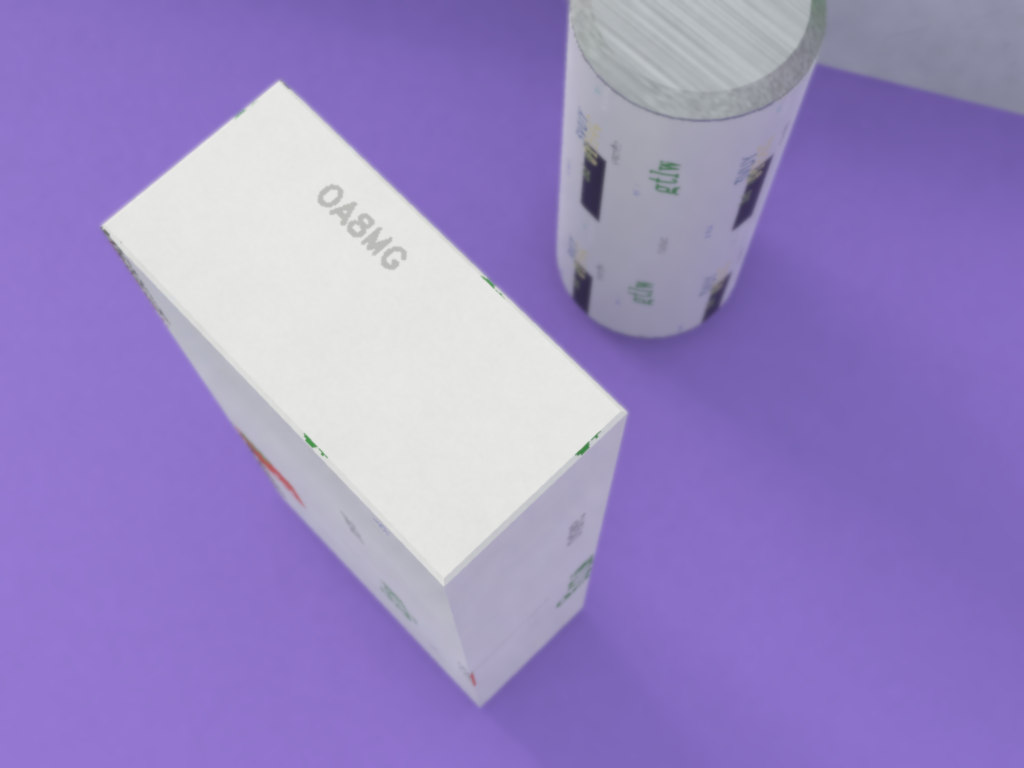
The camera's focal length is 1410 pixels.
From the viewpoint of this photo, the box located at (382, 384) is 216 mm away.
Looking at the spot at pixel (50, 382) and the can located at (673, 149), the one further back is the spot at pixel (50, 382).
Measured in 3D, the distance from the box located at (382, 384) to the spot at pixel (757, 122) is 116 mm.
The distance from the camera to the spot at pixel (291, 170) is 227 mm.
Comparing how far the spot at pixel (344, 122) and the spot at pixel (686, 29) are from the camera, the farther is the spot at pixel (344, 122).
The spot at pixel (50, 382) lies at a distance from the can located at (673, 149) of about 204 mm.
